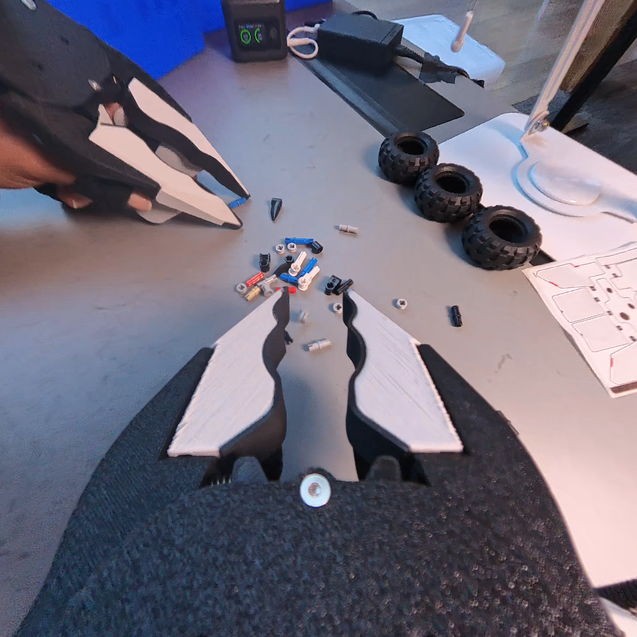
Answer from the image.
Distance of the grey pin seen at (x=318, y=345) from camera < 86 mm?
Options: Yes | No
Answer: No
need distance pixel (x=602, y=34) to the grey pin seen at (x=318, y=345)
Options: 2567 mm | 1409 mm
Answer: 2567 mm
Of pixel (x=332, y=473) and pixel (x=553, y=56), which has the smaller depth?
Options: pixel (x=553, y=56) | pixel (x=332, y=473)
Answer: pixel (x=332, y=473)
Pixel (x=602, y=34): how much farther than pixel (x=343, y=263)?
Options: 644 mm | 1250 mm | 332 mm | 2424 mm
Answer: 1250 mm
